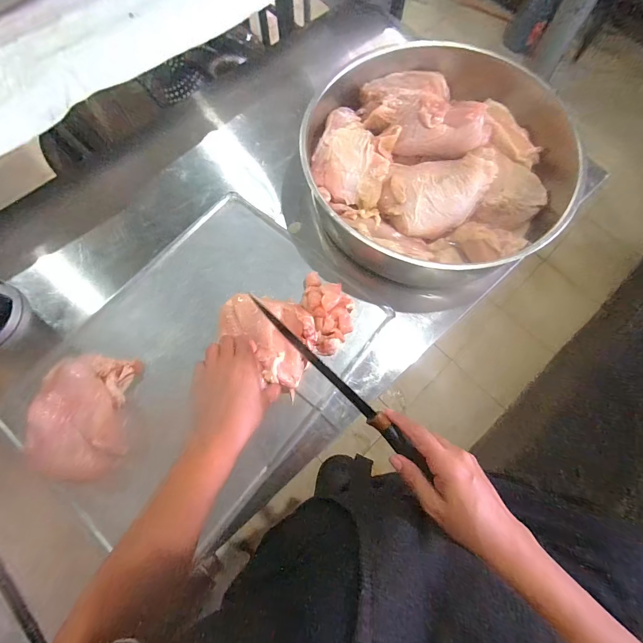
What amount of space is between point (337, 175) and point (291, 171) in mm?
100

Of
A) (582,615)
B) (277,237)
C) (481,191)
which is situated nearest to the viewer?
(582,615)

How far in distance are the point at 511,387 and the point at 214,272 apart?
134.8 centimetres

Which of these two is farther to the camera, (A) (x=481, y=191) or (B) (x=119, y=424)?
(A) (x=481, y=191)

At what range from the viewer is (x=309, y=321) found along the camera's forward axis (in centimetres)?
45.0

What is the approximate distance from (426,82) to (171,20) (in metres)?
0.399

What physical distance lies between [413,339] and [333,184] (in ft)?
0.816

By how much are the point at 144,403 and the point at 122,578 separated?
0.673 ft

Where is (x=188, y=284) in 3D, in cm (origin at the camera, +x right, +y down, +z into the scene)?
(-19.6, -5.4, 49.6)

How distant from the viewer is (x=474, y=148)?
0.471 metres

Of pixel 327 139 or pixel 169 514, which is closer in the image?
pixel 169 514

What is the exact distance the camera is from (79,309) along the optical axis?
483 mm

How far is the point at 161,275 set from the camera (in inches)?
19.51

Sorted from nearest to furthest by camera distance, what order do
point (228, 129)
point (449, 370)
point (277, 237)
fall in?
point (277, 237)
point (228, 129)
point (449, 370)

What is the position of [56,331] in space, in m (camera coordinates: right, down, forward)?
(-0.376, 0.015, 0.476)

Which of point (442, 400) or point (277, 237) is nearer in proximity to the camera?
point (277, 237)

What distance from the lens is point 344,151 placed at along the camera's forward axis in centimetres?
47.6

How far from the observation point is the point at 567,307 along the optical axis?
135.6cm

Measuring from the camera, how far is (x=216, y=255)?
0.509 meters

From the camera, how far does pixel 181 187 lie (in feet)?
1.810

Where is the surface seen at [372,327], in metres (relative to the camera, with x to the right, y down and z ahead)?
(0.072, 0.008, 0.470)

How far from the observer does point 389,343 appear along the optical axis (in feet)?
1.526

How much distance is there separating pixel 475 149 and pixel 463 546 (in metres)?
0.481
